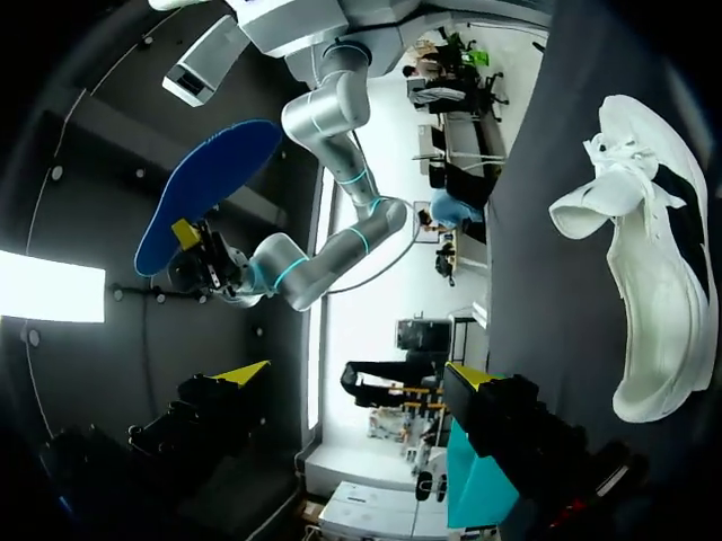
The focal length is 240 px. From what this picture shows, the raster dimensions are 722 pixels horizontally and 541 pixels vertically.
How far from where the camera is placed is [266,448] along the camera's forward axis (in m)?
2.92

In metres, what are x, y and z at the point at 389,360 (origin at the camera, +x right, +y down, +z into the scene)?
(0.420, 1.152, 3.125)

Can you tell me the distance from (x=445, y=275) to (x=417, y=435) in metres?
2.34

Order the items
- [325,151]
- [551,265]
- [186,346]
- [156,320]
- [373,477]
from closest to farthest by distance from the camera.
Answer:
1. [551,265]
2. [325,151]
3. [156,320]
4. [186,346]
5. [373,477]

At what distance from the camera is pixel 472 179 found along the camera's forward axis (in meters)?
2.04

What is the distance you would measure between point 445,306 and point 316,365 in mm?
1944

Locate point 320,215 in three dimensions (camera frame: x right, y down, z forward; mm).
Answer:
(-544, -862, 3285)

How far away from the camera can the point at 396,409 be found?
3032 mm

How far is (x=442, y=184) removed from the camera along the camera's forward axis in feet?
6.36

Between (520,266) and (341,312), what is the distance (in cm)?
303.1

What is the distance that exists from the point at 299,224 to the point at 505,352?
322.4 cm

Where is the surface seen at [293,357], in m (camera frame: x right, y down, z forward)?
(-0.946, 1.180, 3.224)

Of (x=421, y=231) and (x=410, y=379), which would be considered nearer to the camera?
(x=410, y=379)

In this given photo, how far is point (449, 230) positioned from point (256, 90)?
3.34 m

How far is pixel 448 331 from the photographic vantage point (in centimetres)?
262.1

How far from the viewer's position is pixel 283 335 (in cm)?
326.0

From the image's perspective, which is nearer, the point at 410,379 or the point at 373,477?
the point at 410,379

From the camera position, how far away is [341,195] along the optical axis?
3.61m

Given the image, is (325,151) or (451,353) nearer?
(325,151)

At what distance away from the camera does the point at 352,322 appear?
3.36 m

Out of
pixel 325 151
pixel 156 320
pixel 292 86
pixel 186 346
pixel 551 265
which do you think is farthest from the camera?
pixel 292 86

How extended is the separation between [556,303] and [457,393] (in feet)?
1.35

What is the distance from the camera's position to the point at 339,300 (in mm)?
3468
